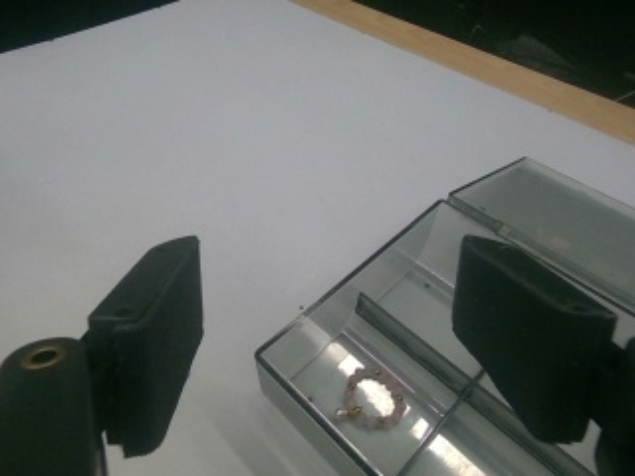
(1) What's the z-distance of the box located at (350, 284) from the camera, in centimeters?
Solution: Depth: 18.5 centimeters.
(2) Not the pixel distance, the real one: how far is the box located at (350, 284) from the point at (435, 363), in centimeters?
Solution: Straight line: 5.2 centimeters.
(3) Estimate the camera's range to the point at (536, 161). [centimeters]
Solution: It's roughly 30.8 centimeters from the lens.
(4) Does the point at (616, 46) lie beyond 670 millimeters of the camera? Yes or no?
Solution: yes
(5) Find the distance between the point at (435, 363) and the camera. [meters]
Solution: Its depth is about 0.192 meters.
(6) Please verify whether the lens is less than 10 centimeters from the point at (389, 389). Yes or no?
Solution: no
